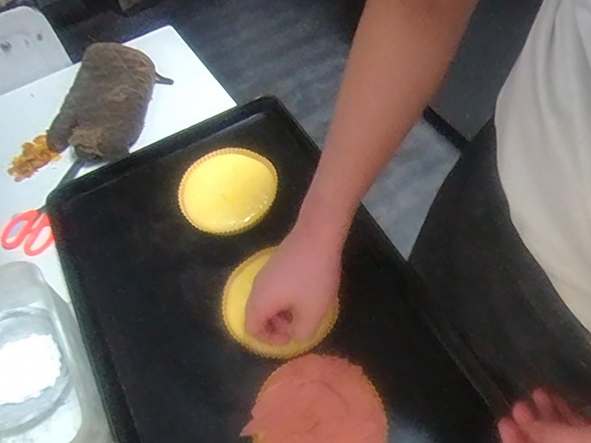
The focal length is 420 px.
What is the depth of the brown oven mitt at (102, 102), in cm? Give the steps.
Edges: (136, 48), (83, 161)
Physical span ≈ 21.8 cm
Span in pixels = sqrt((136 - 83)^2 + (161 - 48)^2) = 125 px
Depth = focal length * physical span / span in pixels = 420 * 21.8 / 125 = 73.2 cm
